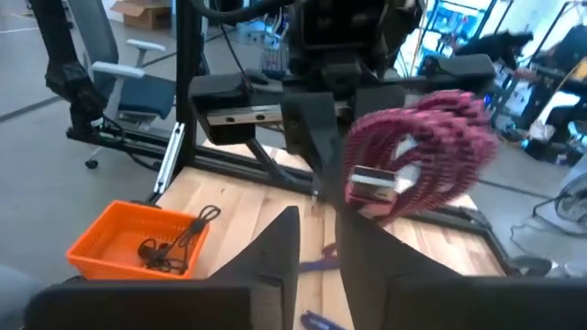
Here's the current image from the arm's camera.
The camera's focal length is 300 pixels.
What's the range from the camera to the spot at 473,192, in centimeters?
275.5

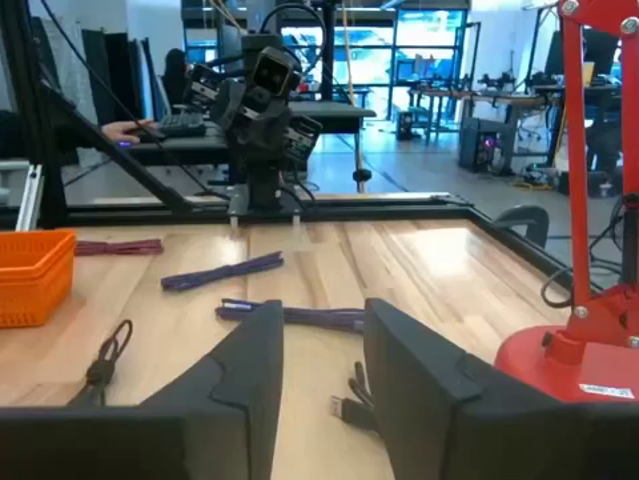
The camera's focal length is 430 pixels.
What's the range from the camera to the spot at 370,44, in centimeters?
490.0

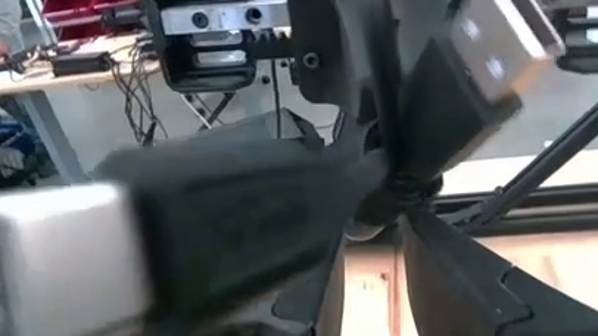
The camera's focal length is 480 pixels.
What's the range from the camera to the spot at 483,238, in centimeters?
60.2

